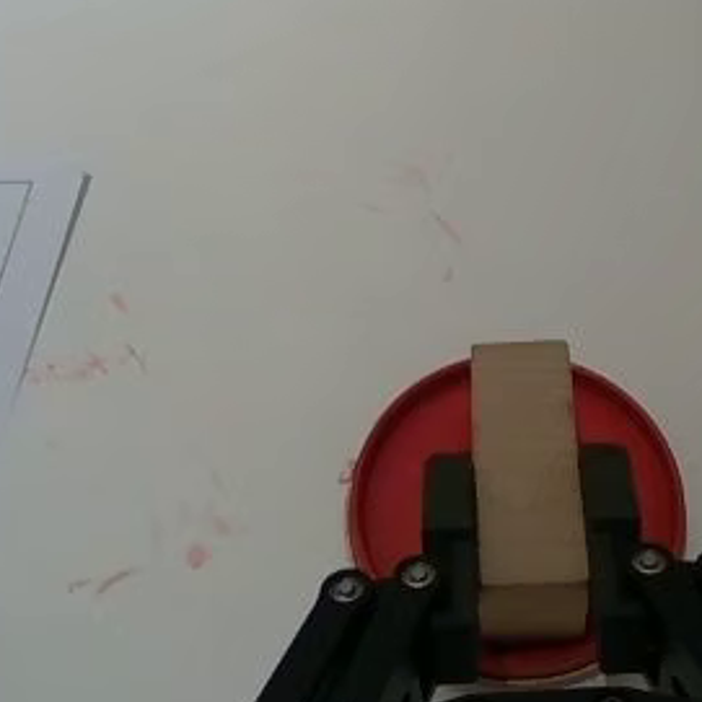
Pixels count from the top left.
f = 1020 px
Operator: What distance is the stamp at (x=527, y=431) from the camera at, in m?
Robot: 0.169 metres.
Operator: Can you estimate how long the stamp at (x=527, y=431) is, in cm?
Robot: Somewhere around 4.8 centimetres.
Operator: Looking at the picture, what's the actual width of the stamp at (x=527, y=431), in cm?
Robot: Maybe 1.7 centimetres.
